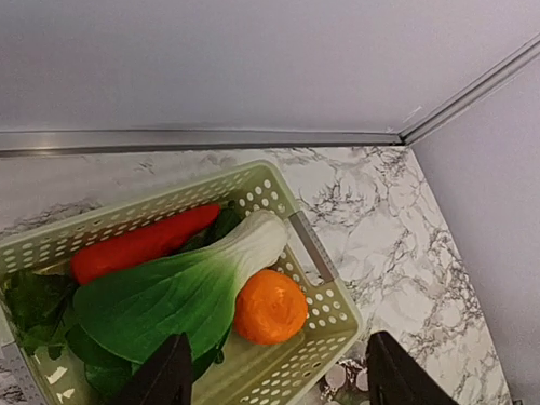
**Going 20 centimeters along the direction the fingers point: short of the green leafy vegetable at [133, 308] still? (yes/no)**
No

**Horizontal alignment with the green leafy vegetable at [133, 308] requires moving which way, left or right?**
That's left.

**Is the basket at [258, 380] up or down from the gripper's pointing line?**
For pointing at the basket at [258, 380], the required vertical shift in the gripper's frame is down.

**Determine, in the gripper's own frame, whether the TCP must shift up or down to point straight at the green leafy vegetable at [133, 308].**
In gripper coordinates, pointing straight at the green leafy vegetable at [133, 308] requires the gripper to move down.

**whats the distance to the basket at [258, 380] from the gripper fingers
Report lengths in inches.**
The fingertips are 11.0 inches from the basket at [258, 380].

